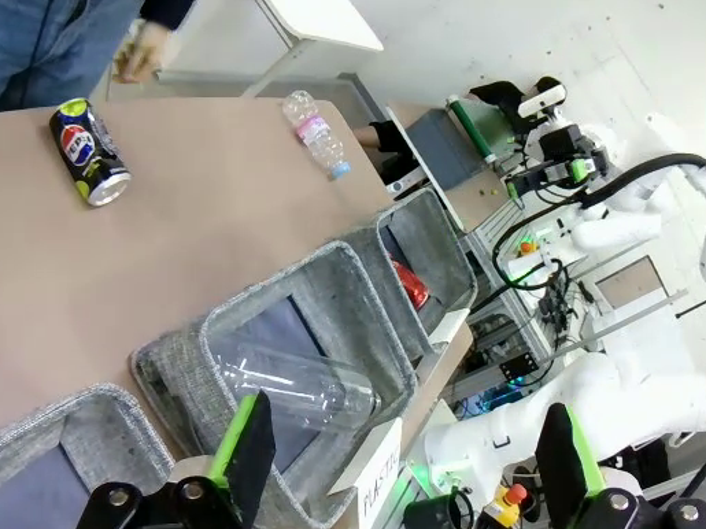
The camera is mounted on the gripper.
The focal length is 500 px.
Question: The black can at pixel (92, 155) — depth, in cm? Just the number.
Answer: 45.7

Question: Find the difference in distance from the camera, the point at (314, 299) versus the point at (0, 399). (Unit: cm) Just the number.
Answer: 31.4

Question: So how far away from us is the point at (421, 80) in this picture, in cm? Just the number.
Answer: 358.5

